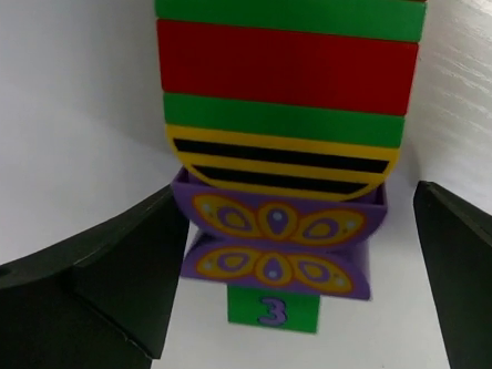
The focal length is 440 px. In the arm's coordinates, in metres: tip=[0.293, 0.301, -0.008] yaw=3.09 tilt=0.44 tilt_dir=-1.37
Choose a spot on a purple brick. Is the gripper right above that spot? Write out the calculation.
Purple brick: at (256, 218)
Spot straight below the gripper: (302, 188)
Error right in the picture ≈ -0.010 m
Error up in the picture ≈ 0.004 m
Picture right, in the arm's axes = (cos(yaw), sin(yaw)) = (cos(3.09), sin(3.09)) = (-0.999, 0.052)
Picture up, in the arm's axes = (-sin(yaw), cos(yaw)) = (-0.052, -0.999)
Move = error right × picture right + error up × picture up = -0.010 × (-0.999, 0.052) + 0.004 × (-0.052, -0.999) = (0.010, -0.005) m
Goal = tip + move = (0.293, 0.301) + (0.010, -0.005) = (0.303, 0.296) m
Length of the move = √(0.010² + (-0.005)²) = 0.011 m
Lined up (within 0.02 m)? 0.011 < 0.02, so yes
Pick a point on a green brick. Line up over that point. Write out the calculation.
Green brick: at (284, 310)
Spot straight below the gripper: (302, 188)
Error right in the picture ≈ -0.004 m
Error up in the picture ≈ -0.035 m
Picture right, in the arm's axes = (cos(yaw), sin(yaw)) = (cos(3.09), sin(3.09)) = (-0.999, 0.052)
Picture up, in the arm's axes = (-sin(yaw), cos(yaw)) = (-0.052, -0.999)
Move = error right × picture right + error up × picture up = -0.004 × (-0.999, 0.052) + (-0.035) × (-0.052, -0.999) = (0.006, 0.035) m
Goal = tip + move = (0.293, 0.301) + (0.006, 0.035) = (0.299, 0.336) m
Length of the move = √(0.006² + 0.035²) = 0.036 m
Lined up to begin with (within 0.02 m)? 0.036 ≥ 0.02, so no
